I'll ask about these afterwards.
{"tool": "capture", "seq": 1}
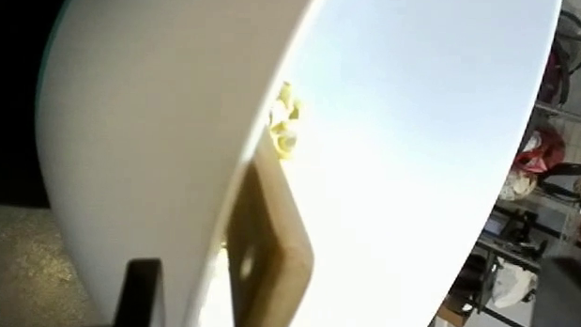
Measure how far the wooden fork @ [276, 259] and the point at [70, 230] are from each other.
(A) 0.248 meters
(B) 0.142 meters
(B) 0.142 meters
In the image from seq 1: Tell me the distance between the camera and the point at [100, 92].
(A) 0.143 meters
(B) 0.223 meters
(B) 0.223 meters
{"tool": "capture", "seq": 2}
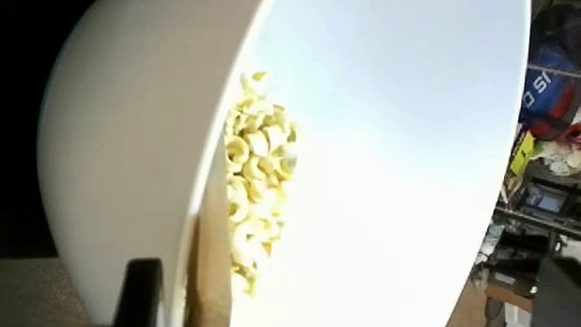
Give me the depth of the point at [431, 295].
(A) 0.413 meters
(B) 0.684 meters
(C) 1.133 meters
(A) 0.413 meters
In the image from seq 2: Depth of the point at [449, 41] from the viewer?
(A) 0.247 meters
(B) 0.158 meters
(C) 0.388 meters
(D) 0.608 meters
(C) 0.388 meters
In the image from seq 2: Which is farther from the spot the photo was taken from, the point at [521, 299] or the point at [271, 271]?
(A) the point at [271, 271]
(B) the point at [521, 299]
(B) the point at [521, 299]
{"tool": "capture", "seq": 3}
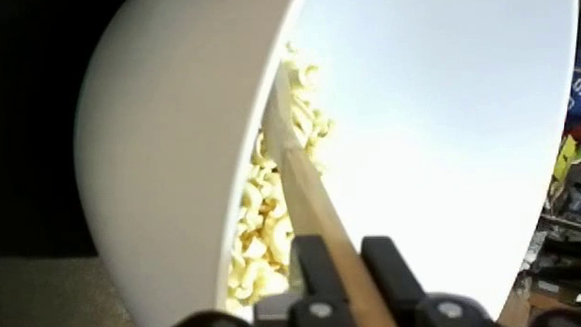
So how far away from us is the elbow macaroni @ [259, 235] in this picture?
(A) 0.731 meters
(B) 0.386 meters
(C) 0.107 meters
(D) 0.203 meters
(B) 0.386 meters
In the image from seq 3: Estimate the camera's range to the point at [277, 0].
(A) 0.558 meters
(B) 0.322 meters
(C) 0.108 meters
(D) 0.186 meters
(D) 0.186 meters
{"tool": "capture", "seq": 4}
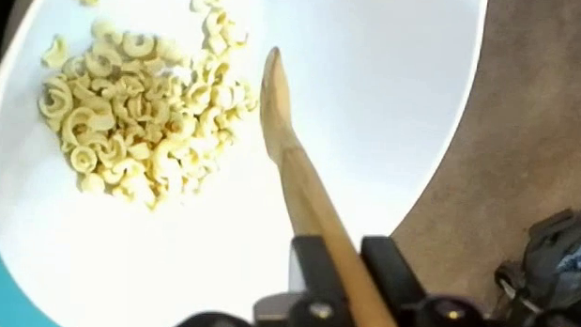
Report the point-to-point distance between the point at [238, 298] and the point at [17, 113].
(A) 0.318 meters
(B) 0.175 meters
(B) 0.175 meters
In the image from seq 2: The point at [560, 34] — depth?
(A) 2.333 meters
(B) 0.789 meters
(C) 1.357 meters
(A) 2.333 meters
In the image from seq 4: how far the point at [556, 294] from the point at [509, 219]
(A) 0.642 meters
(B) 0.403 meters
(B) 0.403 meters
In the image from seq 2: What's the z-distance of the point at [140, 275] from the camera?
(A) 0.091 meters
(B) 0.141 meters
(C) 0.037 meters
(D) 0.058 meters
(B) 0.141 meters
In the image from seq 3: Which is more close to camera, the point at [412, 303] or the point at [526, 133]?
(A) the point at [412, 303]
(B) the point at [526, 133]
(A) the point at [412, 303]
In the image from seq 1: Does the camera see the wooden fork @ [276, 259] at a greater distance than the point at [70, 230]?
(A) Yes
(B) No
(B) No
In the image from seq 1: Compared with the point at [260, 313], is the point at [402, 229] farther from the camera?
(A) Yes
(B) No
(A) Yes
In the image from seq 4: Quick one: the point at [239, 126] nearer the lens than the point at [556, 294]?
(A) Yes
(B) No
(A) Yes
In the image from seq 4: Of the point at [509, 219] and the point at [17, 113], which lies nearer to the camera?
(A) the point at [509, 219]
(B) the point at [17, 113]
(B) the point at [17, 113]
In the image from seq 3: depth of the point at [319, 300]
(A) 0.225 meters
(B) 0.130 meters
(B) 0.130 meters
